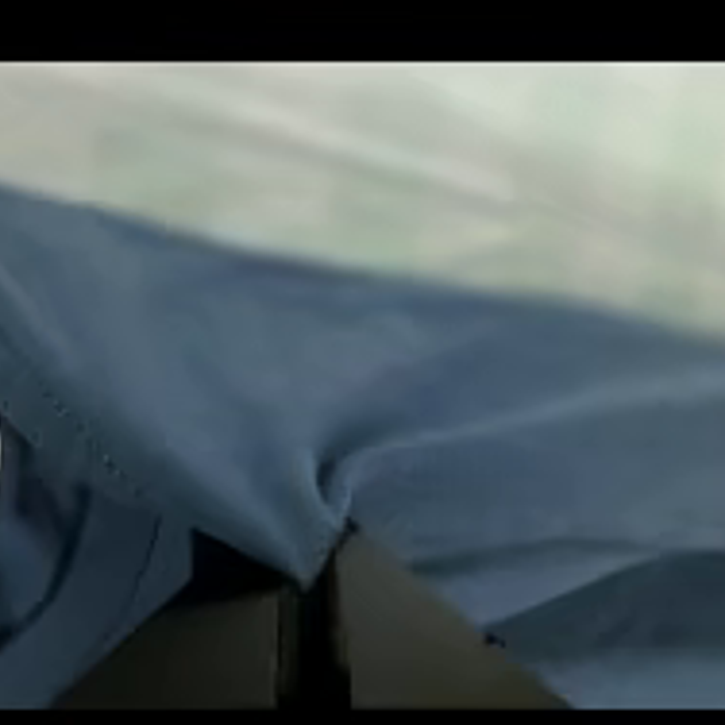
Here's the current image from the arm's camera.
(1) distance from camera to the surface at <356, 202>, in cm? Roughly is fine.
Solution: 31
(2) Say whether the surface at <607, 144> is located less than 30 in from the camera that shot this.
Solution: Yes
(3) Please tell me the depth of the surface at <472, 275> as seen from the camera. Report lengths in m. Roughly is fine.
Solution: 0.34
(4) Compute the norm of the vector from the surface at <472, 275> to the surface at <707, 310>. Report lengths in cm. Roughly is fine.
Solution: 14
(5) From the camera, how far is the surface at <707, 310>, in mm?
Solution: 418
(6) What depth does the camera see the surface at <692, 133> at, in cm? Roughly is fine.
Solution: 40
